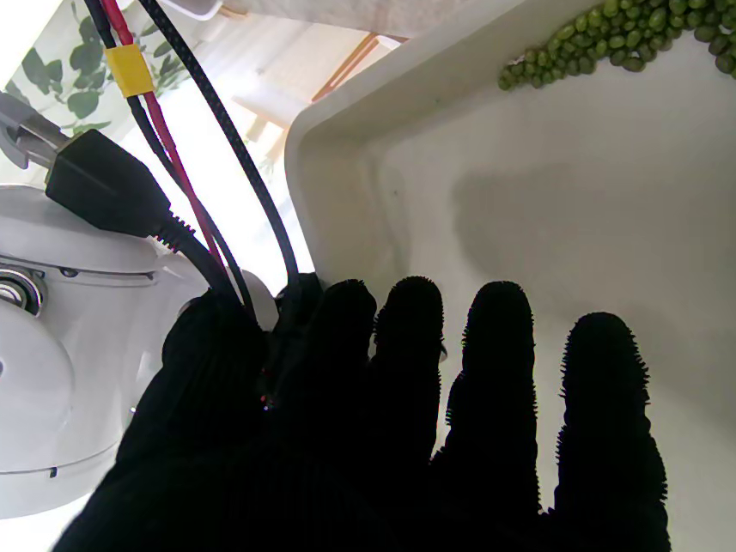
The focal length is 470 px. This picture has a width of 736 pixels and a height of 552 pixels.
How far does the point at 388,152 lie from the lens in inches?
9.97

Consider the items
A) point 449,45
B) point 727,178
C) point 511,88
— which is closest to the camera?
point 727,178

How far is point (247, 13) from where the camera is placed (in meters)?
0.87

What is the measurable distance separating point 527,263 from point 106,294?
16.6 cm

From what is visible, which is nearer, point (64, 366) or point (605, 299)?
point (64, 366)

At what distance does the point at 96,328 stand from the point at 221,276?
4.5 centimetres

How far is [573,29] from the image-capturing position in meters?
0.16

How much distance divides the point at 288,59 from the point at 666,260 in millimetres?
708

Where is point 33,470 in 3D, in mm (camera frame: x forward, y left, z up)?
(156, 112, -65)

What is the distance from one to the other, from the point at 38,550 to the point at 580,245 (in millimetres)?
664

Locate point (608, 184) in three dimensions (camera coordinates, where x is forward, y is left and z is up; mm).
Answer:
(173, -89, 34)

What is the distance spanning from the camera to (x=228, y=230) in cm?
64.0

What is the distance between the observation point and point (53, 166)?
0.15 metres

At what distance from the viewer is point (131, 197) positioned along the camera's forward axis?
0.15 meters

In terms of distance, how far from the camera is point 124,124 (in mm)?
872

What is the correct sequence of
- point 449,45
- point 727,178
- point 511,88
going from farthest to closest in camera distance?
point 511,88, point 449,45, point 727,178

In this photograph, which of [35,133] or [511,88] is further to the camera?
[511,88]

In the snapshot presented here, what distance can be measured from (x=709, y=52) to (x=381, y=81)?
0.12m

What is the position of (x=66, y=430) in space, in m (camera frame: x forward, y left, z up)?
(0.160, 0.103, -0.053)

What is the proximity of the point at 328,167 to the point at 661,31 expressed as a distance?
0.525ft

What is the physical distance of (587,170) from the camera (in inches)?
6.98

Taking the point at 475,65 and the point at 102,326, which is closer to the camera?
the point at 102,326

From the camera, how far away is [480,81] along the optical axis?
0.20 meters
